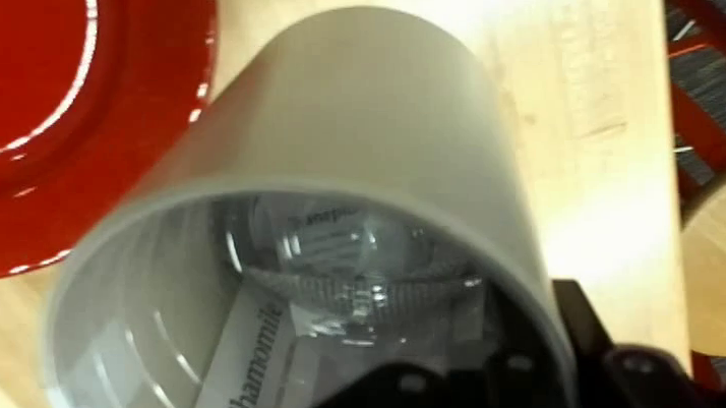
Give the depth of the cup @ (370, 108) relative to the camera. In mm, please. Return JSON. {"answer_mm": 147}
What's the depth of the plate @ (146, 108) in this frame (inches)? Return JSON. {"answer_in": 12.6}
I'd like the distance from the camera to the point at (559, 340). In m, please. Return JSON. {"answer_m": 0.123}
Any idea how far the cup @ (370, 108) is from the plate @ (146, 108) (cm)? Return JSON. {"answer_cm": 19.7}
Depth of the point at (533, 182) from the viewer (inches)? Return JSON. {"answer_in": 15.4}
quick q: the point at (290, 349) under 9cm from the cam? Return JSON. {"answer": false}
